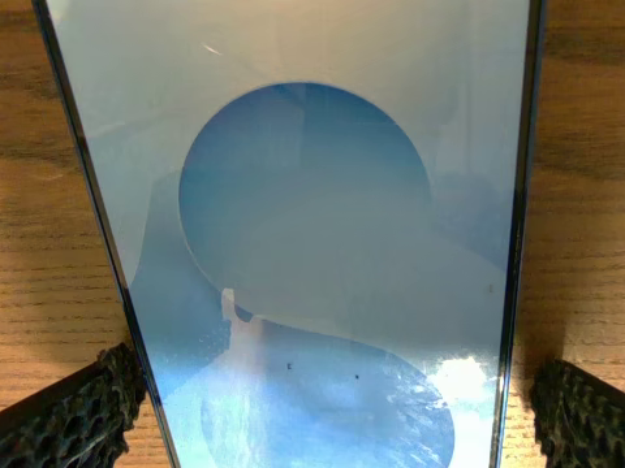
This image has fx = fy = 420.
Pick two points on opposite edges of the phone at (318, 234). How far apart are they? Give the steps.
Physical size ≈ 7.7 cm
Endpoints: (103, 234), (521, 234)
Size in the image = 521 − 103 = 418 px
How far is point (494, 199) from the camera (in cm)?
7.4
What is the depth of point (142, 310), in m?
0.083
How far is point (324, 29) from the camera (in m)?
0.064
